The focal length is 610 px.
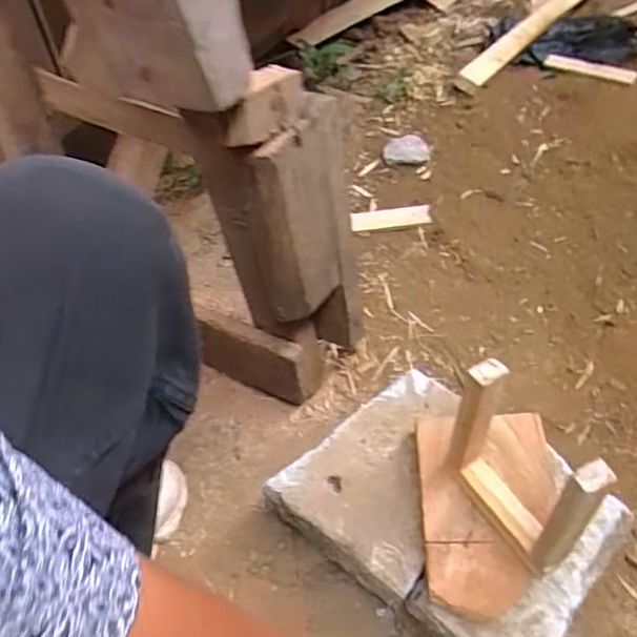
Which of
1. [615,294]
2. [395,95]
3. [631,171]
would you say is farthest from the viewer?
[395,95]

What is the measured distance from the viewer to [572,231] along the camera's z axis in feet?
3.034

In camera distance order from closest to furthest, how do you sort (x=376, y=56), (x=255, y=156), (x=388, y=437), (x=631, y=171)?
(x=255, y=156)
(x=388, y=437)
(x=631, y=171)
(x=376, y=56)

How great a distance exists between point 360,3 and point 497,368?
144.1 centimetres

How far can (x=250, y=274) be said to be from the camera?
2.037ft

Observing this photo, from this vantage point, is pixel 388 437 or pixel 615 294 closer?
pixel 388 437

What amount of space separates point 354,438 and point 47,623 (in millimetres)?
452

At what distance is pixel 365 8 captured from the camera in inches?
63.09

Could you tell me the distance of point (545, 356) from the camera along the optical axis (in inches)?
30.95

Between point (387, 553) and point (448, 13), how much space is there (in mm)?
1395

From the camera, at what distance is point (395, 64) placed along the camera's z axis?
1.318 metres

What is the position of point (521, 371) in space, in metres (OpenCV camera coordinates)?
(0.256, 0.067, 0.767)

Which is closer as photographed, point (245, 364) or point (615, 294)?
point (245, 364)

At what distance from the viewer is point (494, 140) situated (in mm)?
1068

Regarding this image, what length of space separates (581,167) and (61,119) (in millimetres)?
797

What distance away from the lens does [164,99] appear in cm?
43.7

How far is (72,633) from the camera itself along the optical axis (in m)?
0.201

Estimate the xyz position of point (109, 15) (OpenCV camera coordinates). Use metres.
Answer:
(-0.138, -0.200, 0.402)

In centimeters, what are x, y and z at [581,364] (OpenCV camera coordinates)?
(33.5, 5.8, 77.4)

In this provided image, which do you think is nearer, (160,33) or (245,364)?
(160,33)

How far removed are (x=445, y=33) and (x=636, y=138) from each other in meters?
0.564

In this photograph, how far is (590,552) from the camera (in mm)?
543

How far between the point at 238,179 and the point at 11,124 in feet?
1.007
